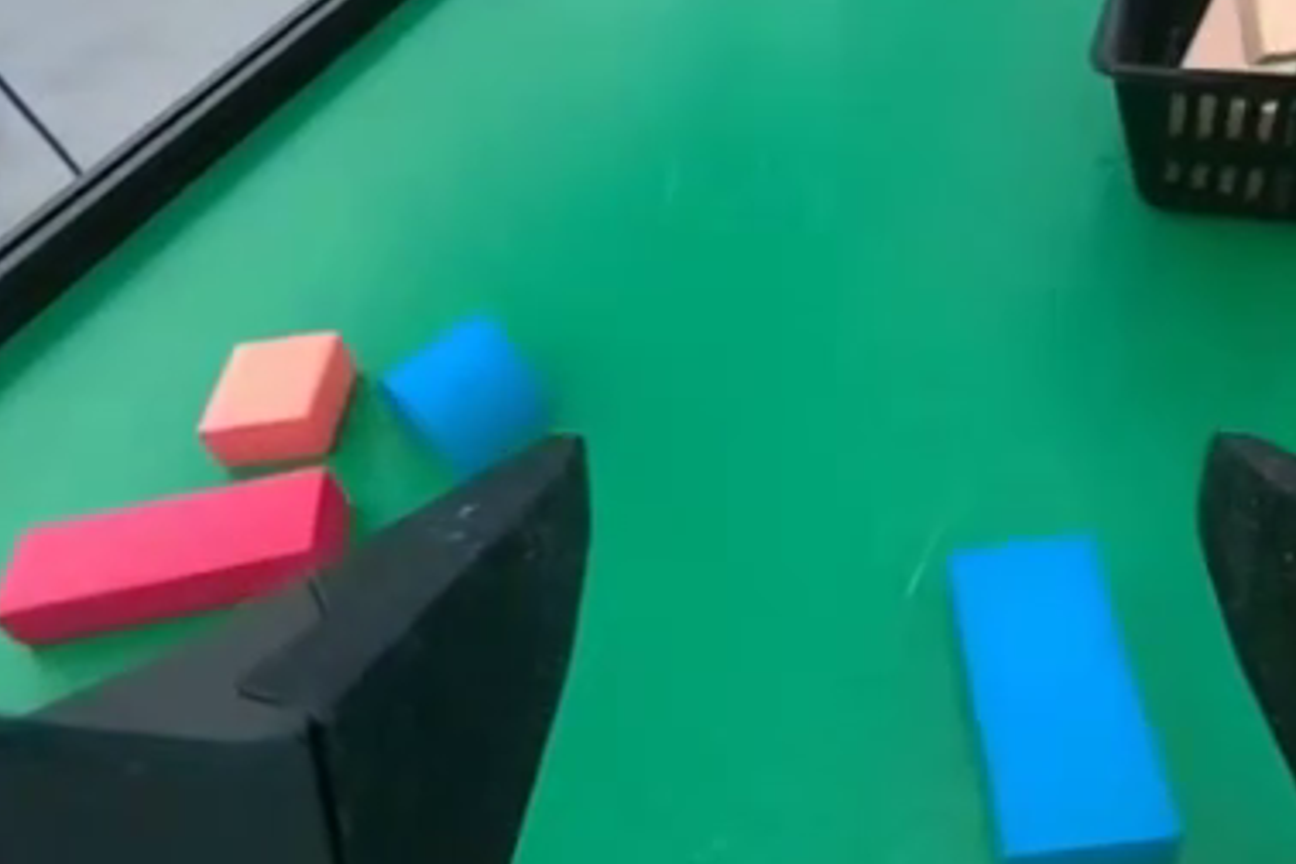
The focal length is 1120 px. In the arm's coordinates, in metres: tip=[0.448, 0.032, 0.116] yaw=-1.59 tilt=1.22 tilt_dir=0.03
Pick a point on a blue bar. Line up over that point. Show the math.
Blue bar: at (1057, 708)
Going straight down, the gripper lands: below the image
Gap right in the image ≈ 0.024 m
Gap up in the image ≈ 0.033 m
Image right, in the arm's axes = (cos(yaw), sin(yaw)) = (cos(-1.59), sin(-1.59)) = (-0.019, -1.000)
Image up, in the arm's axes = (-sin(yaw), cos(yaw)) = (1.000, -0.019)
Move = gap right * image right + gap up * image up = 0.024 * (-0.019, -1.000) + 0.033 * (1.000, -0.019) = (0.033, -0.025) m
Goal = tip + move = (0.448, 0.032) + (0.033, -0.025) = (0.481, 0.007) m
Distance to move = sqrt(0.033^2 + (-0.025)^2) = 0.041 m
Lined up before the move (within 0.02 m)? 0.041 >= 0.02, so no
